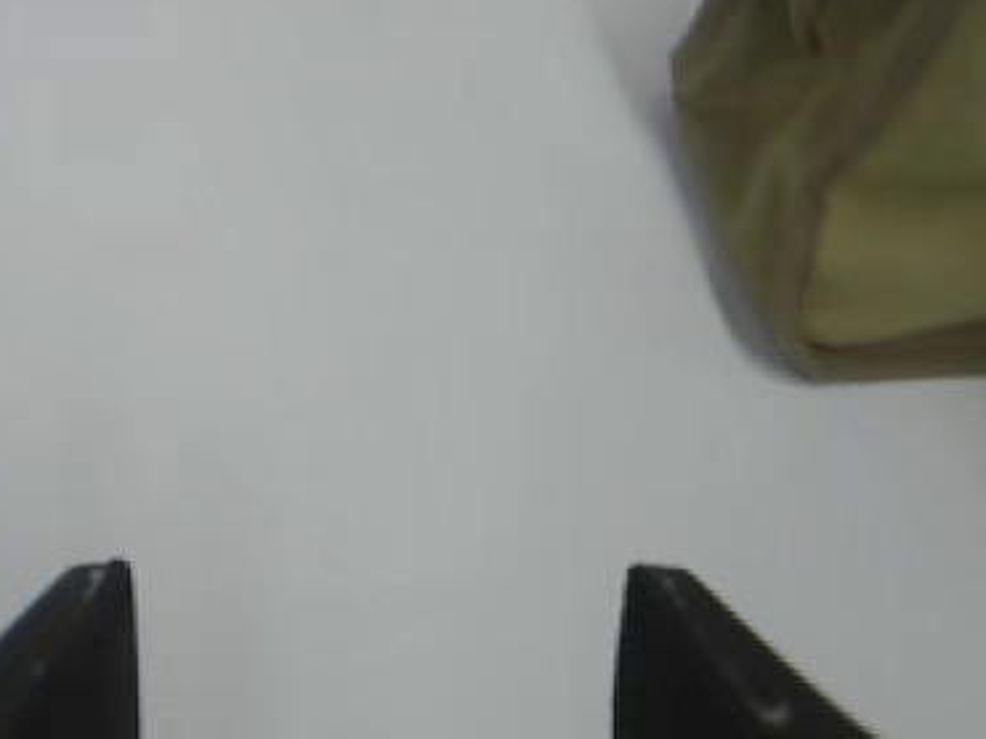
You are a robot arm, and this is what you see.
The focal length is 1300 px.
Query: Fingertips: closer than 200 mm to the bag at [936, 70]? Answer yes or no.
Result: no
